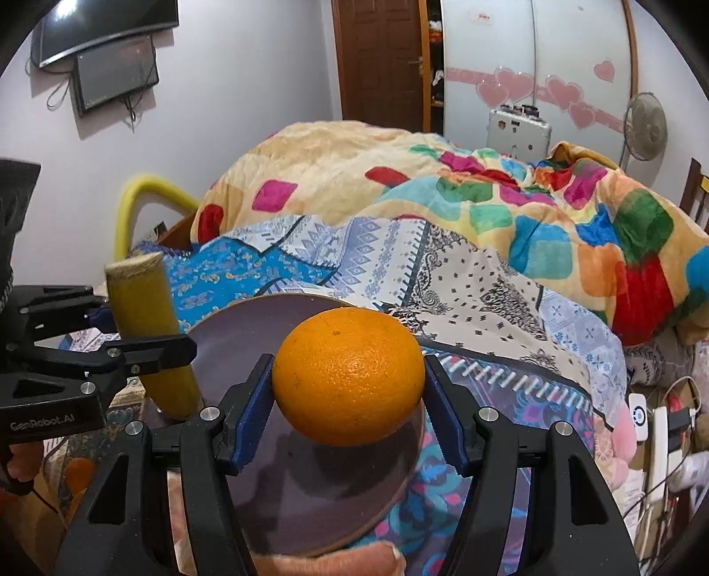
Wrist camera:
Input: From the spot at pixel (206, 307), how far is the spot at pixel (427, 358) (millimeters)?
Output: 225
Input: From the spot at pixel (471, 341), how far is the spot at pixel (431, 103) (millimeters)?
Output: 1890
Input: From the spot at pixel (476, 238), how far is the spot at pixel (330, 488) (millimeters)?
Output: 379
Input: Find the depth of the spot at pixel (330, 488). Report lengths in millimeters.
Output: 124
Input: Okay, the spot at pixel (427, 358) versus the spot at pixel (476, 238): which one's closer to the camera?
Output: spot at pixel (427, 358)
